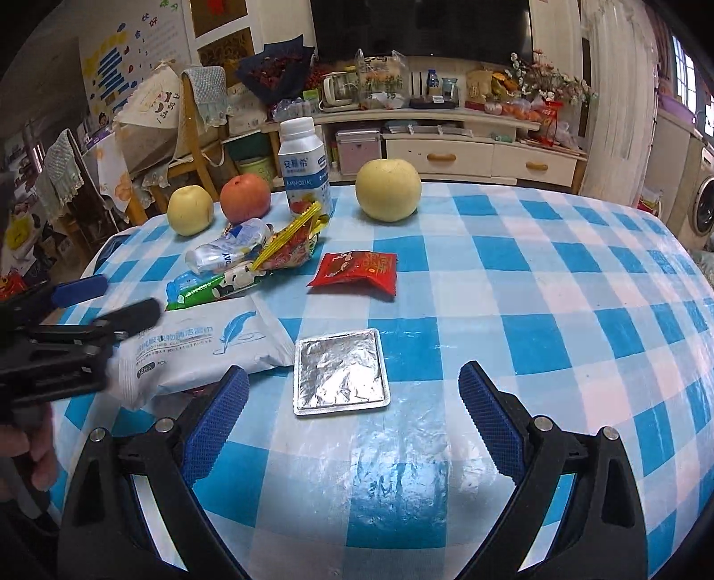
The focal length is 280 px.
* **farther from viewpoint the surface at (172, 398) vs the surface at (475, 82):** The surface at (475, 82).
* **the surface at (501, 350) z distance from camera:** 18 centimetres.
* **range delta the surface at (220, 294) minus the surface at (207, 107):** -79 centimetres.
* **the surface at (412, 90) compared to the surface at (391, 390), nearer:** The surface at (391, 390).
